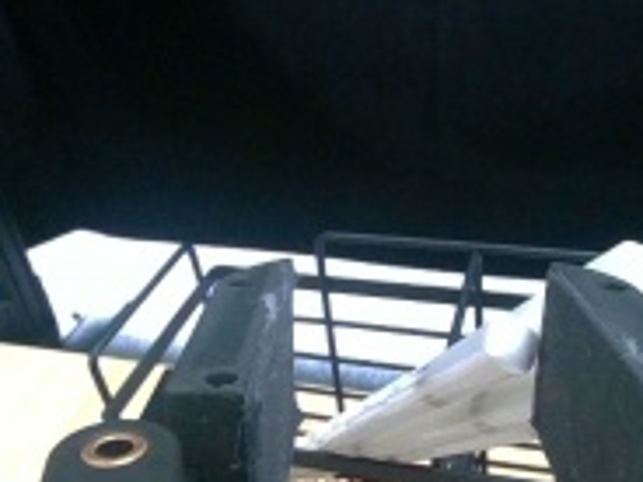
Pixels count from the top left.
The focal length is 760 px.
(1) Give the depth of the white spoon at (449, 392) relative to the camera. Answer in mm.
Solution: 130 millimeters
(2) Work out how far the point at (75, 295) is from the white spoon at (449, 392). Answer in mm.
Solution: 1510 millimeters
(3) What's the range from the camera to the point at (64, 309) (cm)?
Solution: 151.5 centimeters
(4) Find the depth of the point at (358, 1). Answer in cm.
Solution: 111.0 centimeters
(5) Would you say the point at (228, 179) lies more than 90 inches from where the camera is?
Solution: no
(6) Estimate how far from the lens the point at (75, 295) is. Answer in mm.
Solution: 1546 millimeters
